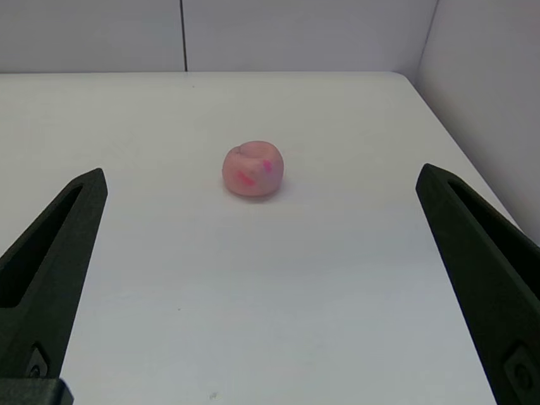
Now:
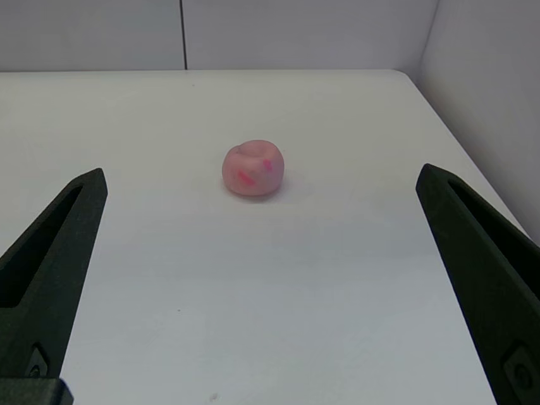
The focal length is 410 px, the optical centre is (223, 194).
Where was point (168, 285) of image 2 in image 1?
[168, 284]
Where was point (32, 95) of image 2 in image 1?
[33, 97]
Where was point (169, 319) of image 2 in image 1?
[169, 319]
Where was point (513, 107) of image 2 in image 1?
[511, 108]
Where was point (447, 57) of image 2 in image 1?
[446, 59]
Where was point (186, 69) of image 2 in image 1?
[185, 71]
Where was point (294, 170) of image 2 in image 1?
[293, 171]
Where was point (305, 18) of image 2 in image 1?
[304, 20]
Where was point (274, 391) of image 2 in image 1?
[274, 389]
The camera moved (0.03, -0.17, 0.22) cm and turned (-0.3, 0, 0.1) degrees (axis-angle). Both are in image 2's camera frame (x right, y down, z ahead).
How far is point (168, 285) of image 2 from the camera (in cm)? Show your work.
In image 1: (168, 284)
Lens distortion: small
Corrected for the turn = (168, 284) rotated by (0.3, 0, -0.1) degrees = (168, 282)
Shift in y = 282 − 285 = -3 px, too small to triangulate
Depth by eye ≈ 33.7 cm
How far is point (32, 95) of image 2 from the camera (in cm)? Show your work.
In image 1: (33, 97)
Lens distortion: small
Corrected for the turn = (33, 97) rotated by (0.3, 0, -0.1) degrees = (33, 95)
Shift in x = 33 − 32 = 1 px, too small to triangulate
Depth by eye ≈ 61.8 cm
